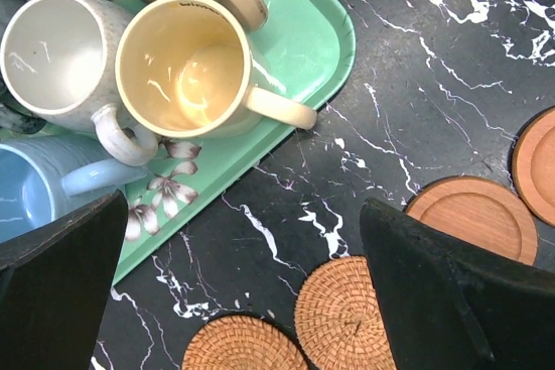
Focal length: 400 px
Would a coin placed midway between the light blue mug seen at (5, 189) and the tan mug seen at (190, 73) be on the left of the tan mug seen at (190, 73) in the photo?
yes
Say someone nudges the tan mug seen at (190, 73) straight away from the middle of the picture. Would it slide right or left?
left
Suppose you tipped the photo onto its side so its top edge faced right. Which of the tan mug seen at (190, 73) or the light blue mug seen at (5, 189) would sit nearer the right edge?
the tan mug
